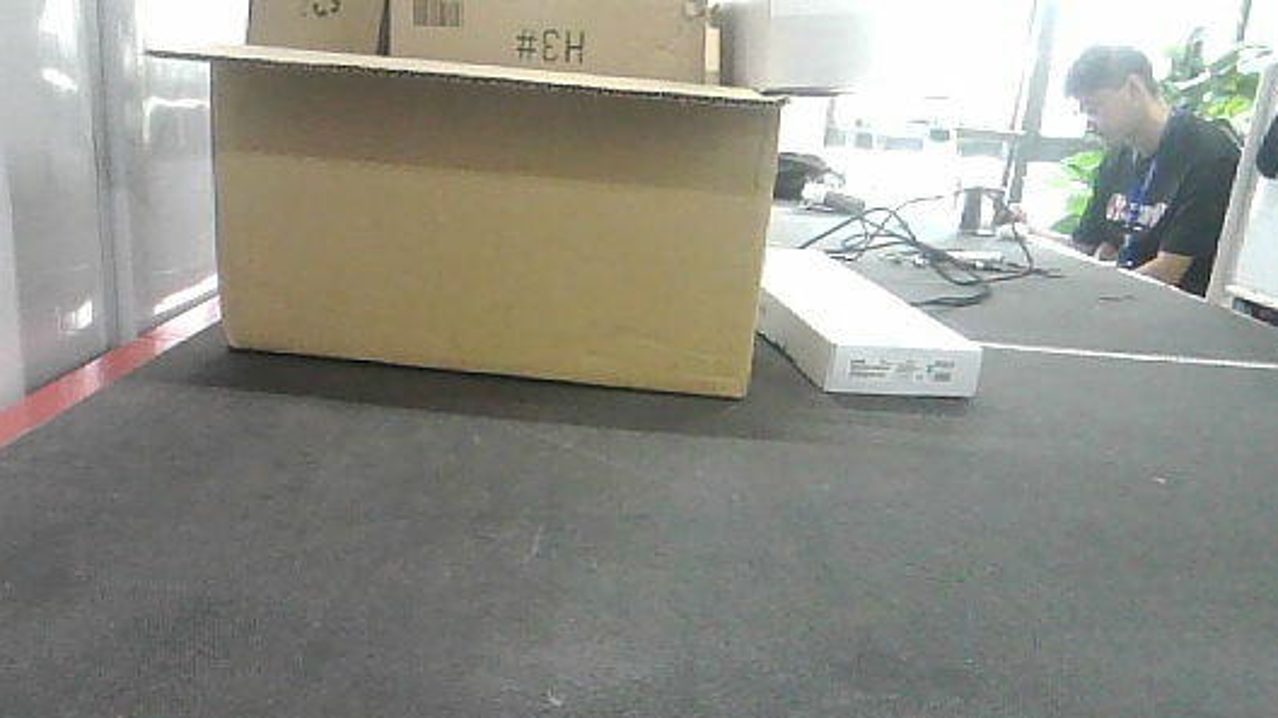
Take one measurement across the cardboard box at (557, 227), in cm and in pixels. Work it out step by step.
Actual span ~ 45.2 cm
Edges: (215, 194), (763, 247)
Span in pixels = sqrt((763 - 215)**2 + (247 - 194)**2) = 551 px
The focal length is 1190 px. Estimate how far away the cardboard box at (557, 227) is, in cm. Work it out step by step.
Distance from the camera = focal length * actual span / span in pixels = 1190 * 45.2 / 551 = 97.6 cm
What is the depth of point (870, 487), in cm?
81.9
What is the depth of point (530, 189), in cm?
96.2
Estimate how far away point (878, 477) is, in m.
0.839
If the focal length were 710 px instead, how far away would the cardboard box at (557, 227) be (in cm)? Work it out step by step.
Distance from the camera = focal length * actual span / span in pixels = 710 * 45.2 / 551 = 58.2 cm
